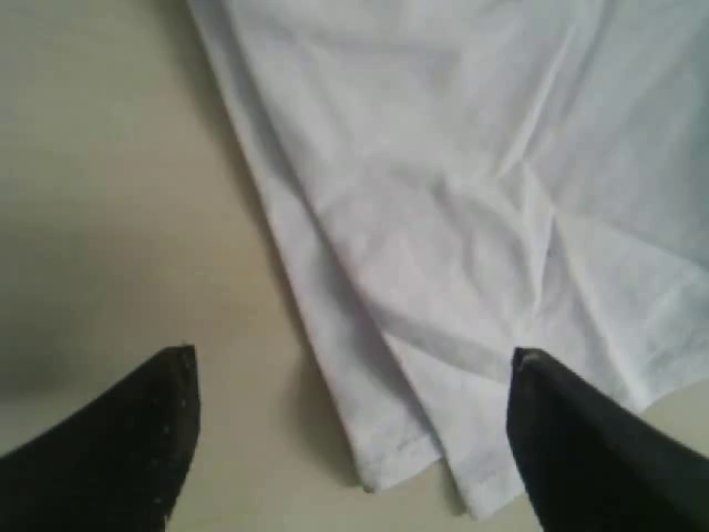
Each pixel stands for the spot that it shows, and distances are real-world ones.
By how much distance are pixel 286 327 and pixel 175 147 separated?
2.18 inches

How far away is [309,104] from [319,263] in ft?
0.14

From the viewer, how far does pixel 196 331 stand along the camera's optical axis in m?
0.14

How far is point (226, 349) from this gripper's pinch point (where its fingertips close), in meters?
0.04

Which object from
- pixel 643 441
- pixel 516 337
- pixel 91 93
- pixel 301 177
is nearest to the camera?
pixel 643 441

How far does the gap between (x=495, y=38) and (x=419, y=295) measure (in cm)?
7.1

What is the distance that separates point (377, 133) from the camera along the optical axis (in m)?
0.13

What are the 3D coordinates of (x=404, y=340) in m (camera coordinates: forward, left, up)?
(0.161, -0.015, -0.029)

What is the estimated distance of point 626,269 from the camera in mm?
184

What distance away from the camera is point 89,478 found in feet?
0.24

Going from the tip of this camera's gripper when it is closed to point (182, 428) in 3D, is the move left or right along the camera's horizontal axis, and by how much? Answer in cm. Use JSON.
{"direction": "left", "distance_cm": 3.5}

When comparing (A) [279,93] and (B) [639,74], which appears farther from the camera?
(B) [639,74]

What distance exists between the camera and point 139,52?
107 mm

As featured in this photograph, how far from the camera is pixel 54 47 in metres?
0.10

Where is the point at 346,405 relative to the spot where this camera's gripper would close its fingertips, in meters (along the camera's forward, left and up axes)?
(0.038, 0.003, -0.015)

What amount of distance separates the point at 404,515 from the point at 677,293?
0.407 ft

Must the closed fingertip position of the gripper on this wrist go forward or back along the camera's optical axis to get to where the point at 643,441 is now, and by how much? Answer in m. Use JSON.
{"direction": "back", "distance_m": 0.039}

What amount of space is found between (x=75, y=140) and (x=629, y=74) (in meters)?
0.14

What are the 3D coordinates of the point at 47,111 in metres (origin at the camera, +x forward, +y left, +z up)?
(0.105, 0.058, 0.025)

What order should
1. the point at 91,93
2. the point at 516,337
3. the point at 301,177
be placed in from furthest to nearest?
the point at 516,337 > the point at 301,177 > the point at 91,93

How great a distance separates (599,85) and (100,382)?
0.498 feet

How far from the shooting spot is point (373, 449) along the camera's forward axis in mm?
163

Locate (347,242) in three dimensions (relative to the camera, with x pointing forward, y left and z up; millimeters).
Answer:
(143, 1, 0)

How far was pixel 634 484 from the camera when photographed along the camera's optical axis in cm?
7.2

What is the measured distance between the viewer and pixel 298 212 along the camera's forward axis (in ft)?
0.44

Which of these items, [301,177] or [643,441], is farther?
[301,177]
